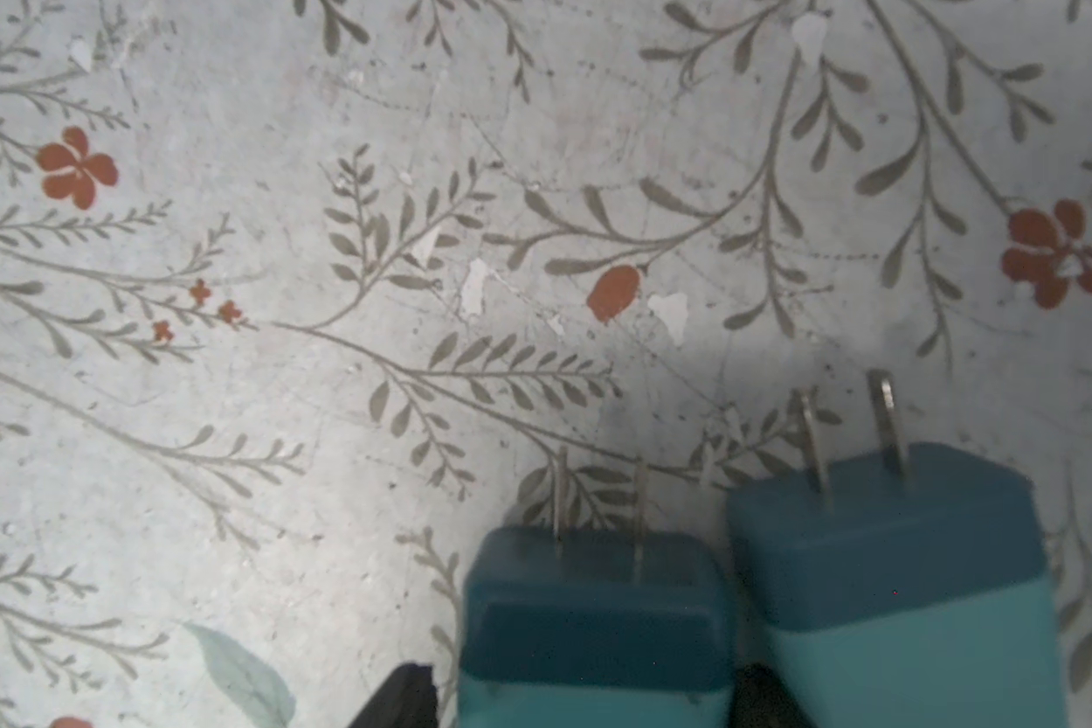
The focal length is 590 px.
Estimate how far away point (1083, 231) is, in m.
0.108
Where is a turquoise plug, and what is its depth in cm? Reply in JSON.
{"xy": [894, 569], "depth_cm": 8.5}
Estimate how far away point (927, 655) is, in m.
0.085
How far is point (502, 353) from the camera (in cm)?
11.1
